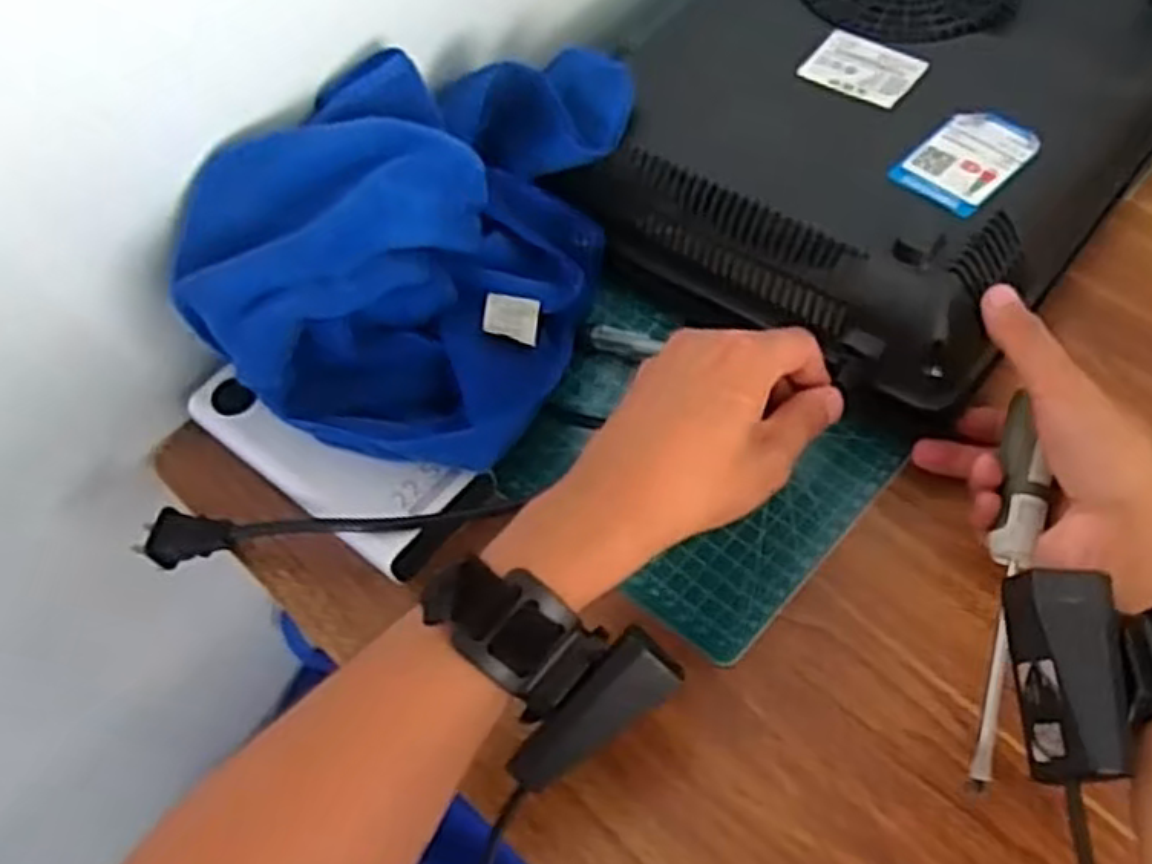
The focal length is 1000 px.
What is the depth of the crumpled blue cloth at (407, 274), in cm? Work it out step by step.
Endpoints: (170, 260), (602, 260)
Physical size ≈ 20.7 cm
Apparent size = 602 − 170 = 432 px
Distance from the camera = focal length × physical size ÷ apparent size = 1000 × 20.7 ÷ 432 = 47.9 cm
